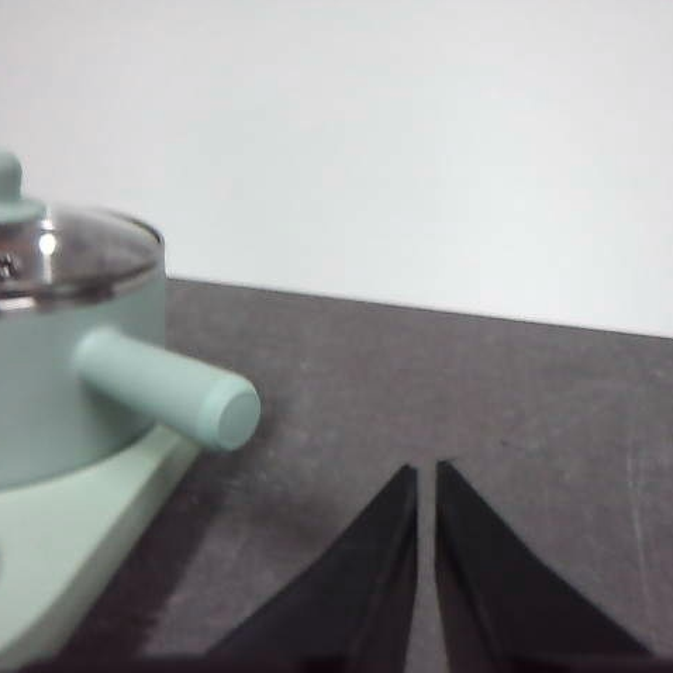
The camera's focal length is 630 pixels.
Prompt: To spot the steel-lined mint-green pot near (69, 370) near the end of an edge-to-edge sweep of the photo, should the sweep begin at the left or right edge?
Response: right

Prompt: If the gripper moves left in the camera's view, relative to the lid near (33, 256) is it heading toward it or away from it?
Response: toward it

Prompt: If an object at the centre and the lid near (33, 256) were listed from left to right, would the lid near (33, 256) be listed before or after the centre object?
Response: before

